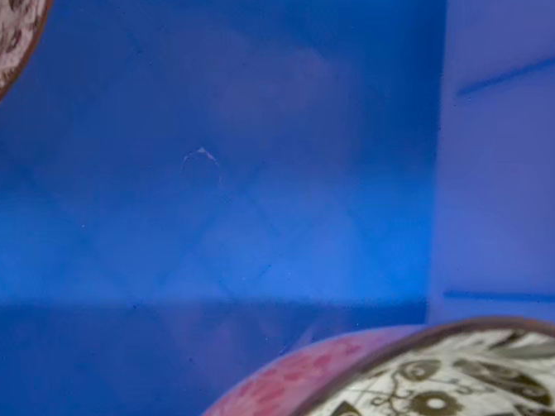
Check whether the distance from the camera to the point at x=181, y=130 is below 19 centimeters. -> no
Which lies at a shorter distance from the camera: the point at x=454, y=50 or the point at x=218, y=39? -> the point at x=218, y=39
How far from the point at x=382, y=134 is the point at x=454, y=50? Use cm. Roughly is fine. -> 6 centimeters
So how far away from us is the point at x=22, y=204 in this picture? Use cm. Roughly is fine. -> 22 centimeters
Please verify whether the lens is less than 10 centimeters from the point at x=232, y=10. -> no
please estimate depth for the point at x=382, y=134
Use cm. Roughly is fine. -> 32 centimeters
